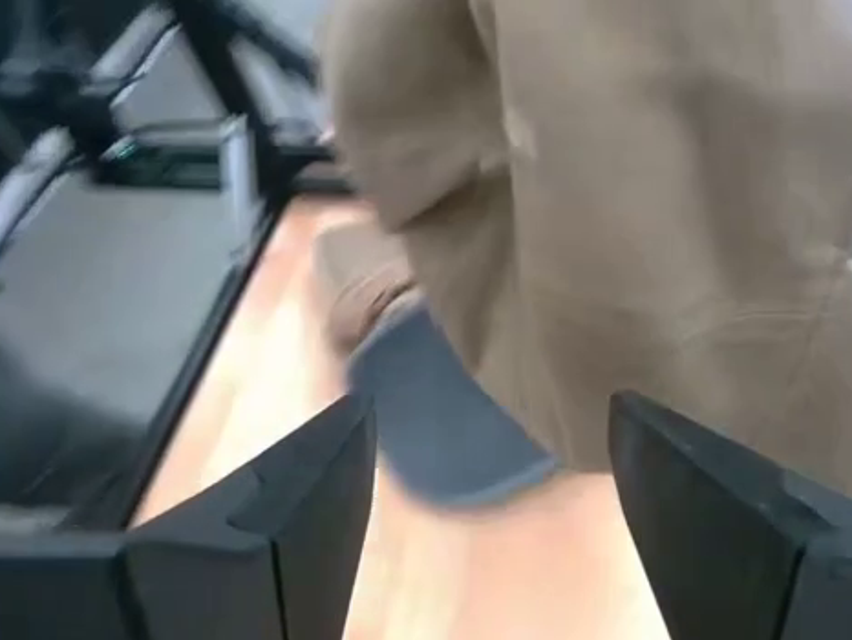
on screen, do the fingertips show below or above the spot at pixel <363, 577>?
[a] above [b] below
[a]

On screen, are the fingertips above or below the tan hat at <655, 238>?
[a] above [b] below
[b]

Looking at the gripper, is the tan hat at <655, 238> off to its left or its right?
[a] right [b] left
[a]

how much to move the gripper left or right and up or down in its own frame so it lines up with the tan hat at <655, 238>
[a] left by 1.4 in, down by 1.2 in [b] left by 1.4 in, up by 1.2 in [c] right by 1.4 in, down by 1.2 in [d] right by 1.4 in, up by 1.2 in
[d]

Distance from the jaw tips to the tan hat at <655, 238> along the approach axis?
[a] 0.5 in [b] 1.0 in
[b]

